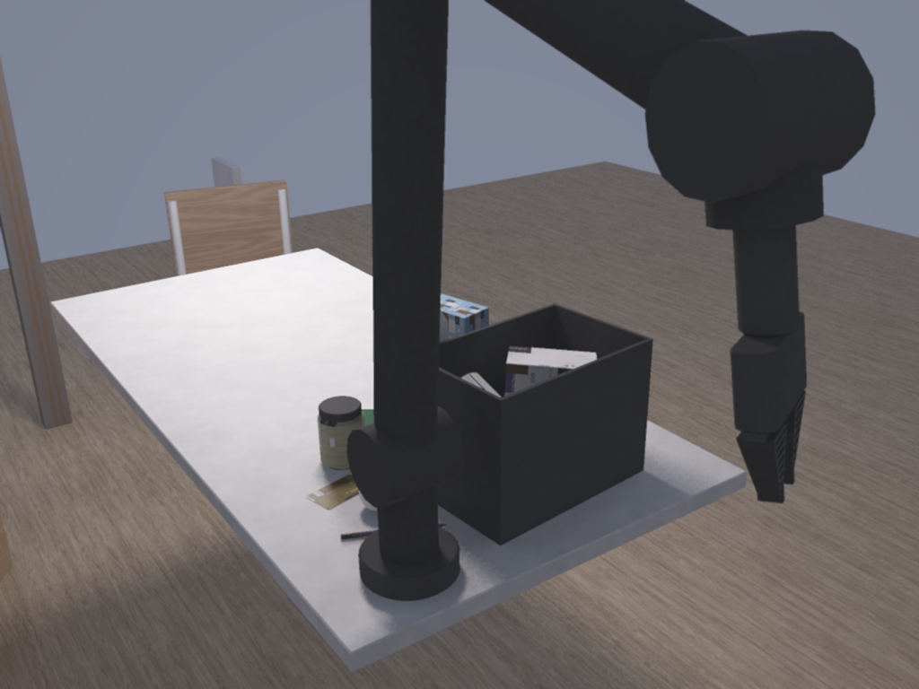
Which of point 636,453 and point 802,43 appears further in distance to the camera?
point 636,453

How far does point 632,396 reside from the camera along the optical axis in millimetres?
1375

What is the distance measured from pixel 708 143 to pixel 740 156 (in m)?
0.026

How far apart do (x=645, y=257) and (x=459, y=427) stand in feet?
13.496

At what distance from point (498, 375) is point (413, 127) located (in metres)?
0.596

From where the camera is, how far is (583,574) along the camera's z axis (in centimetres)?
261.6

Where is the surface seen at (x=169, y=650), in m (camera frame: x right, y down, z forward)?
(-0.726, 0.767, 2.356)

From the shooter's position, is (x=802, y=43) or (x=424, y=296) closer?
(x=802, y=43)

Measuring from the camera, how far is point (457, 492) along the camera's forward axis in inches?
52.11

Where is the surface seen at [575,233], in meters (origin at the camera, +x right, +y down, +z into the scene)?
(0.700, -0.667, 5.667)

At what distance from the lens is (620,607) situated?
8.148 ft

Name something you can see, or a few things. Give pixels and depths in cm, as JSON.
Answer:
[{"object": "jar", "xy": [337, 429], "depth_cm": 143.3}]

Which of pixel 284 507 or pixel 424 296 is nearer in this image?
pixel 424 296

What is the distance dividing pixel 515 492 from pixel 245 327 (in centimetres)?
95.5

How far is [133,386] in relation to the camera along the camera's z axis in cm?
176.0

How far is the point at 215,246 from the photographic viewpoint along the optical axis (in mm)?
3339

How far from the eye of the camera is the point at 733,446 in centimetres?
326.5

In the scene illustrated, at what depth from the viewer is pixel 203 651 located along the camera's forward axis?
235.1 cm
